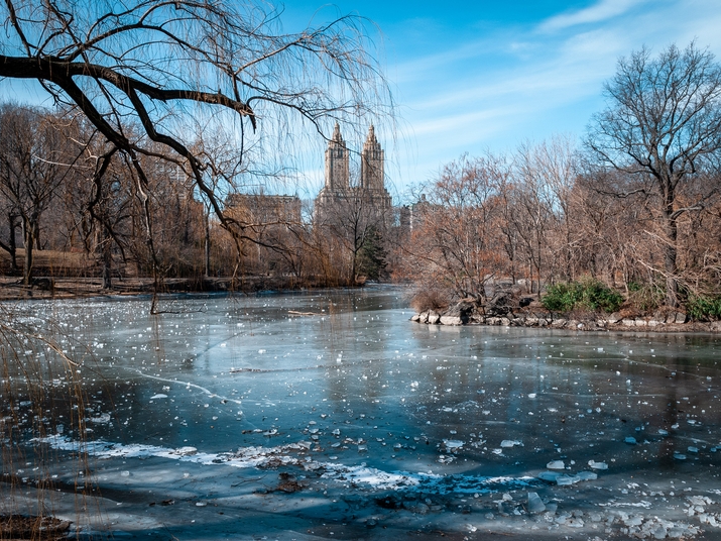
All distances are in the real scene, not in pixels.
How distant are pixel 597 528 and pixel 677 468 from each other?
5.95 feet

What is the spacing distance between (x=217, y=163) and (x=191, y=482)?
3100 mm

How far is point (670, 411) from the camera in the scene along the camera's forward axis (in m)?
7.75

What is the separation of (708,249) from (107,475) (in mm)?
18376

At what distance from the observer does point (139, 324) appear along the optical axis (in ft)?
57.1

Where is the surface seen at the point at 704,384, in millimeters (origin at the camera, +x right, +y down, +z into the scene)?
(5680, 1874, 9451)

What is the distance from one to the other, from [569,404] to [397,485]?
3931 mm

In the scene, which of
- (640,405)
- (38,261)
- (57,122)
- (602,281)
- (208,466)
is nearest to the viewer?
(38,261)

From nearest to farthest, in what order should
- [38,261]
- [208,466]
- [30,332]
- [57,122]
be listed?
[30,332] → [38,261] → [57,122] → [208,466]

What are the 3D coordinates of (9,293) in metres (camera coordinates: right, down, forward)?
(-1.74, 0.11, 2.88)

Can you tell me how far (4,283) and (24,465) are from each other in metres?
3.39

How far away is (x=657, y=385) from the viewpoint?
938 cm

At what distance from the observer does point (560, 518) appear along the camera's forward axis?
14.8 ft

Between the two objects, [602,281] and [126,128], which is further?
[602,281]

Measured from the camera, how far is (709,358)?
12.1 metres

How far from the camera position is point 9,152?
5.48m

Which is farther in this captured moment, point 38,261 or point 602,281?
point 602,281

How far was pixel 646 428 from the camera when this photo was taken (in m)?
6.95

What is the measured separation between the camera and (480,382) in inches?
381

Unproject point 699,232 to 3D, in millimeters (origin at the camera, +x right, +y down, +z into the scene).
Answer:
(11074, -1236, 18703)

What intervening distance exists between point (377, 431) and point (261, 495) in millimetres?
2133

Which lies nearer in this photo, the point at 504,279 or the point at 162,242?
the point at 162,242

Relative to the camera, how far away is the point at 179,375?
395 inches
